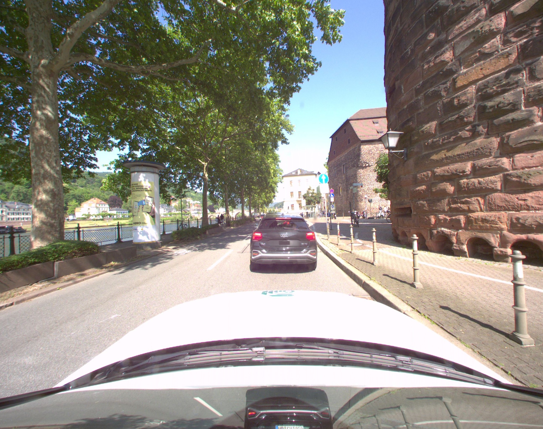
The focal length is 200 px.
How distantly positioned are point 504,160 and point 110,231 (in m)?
16.9

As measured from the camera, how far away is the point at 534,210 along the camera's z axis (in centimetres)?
414

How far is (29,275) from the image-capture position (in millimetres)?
4769

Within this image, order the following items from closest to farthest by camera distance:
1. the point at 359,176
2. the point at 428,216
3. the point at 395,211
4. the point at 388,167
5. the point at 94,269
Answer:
the point at 428,216 < the point at 94,269 < the point at 395,211 < the point at 388,167 < the point at 359,176

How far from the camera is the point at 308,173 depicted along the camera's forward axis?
2678 inches

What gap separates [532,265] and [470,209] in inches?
58.5

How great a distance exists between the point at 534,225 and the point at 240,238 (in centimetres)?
1126

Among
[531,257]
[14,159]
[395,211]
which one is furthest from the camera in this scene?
[14,159]

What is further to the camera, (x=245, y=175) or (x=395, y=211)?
(x=245, y=175)

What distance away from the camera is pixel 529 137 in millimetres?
4123

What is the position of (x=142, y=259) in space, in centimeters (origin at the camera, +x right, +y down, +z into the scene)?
(-521, 179, 797)

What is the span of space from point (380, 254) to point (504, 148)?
11.7 ft

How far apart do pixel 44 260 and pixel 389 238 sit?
11229mm

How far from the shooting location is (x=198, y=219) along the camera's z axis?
25.3 m

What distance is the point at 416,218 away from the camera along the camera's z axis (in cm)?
627

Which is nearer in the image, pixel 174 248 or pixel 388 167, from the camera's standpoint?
pixel 388 167

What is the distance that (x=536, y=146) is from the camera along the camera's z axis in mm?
4083

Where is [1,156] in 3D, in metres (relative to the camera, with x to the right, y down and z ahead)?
(-13.89, -2.86, 10.32)

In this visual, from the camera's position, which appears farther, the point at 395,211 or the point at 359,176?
the point at 359,176

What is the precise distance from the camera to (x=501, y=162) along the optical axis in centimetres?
444

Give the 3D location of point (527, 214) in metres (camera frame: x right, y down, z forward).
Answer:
(5.22, 0.02, 4.20)

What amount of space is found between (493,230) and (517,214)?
0.52 m

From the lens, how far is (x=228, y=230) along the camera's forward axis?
2166 centimetres
